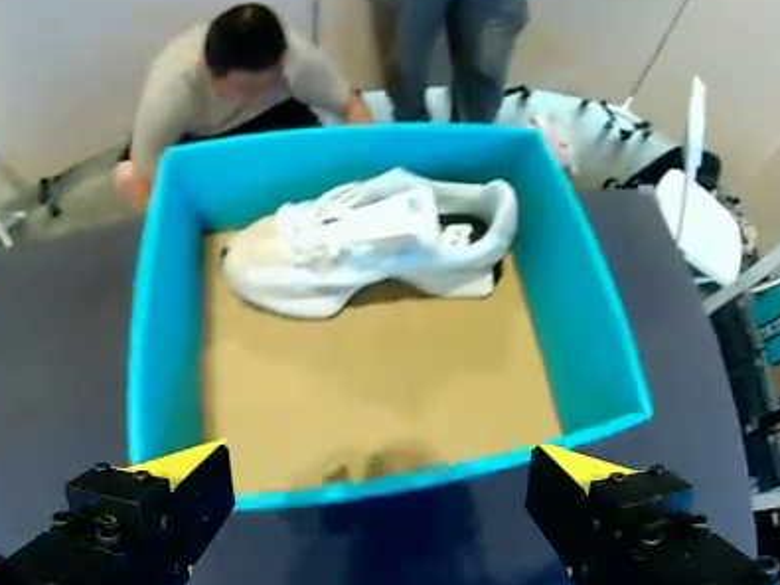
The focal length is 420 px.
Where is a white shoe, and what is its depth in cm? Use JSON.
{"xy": [399, 226], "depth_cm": 34.9}
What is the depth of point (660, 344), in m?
0.453
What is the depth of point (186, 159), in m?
0.342
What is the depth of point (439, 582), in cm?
31.9
